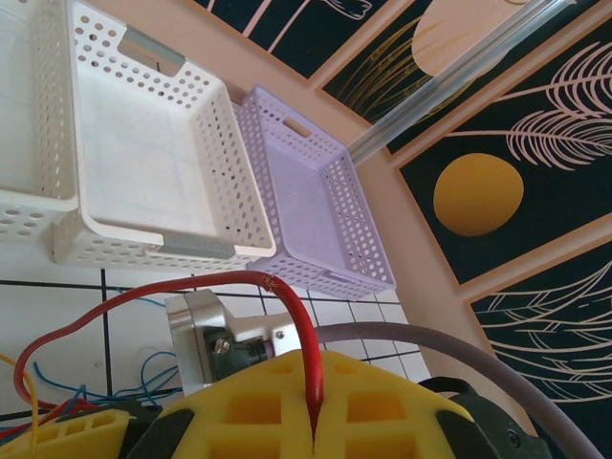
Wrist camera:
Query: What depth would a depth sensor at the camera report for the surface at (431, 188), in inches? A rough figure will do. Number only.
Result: 34
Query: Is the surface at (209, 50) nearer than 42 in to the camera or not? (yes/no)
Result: yes
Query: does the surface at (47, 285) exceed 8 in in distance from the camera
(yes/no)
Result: yes
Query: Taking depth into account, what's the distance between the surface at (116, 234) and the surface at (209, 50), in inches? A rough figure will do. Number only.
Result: 18
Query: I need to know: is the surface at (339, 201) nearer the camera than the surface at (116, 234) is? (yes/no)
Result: no
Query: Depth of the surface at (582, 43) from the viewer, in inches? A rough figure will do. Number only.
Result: 27
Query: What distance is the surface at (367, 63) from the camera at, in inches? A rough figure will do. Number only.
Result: 30
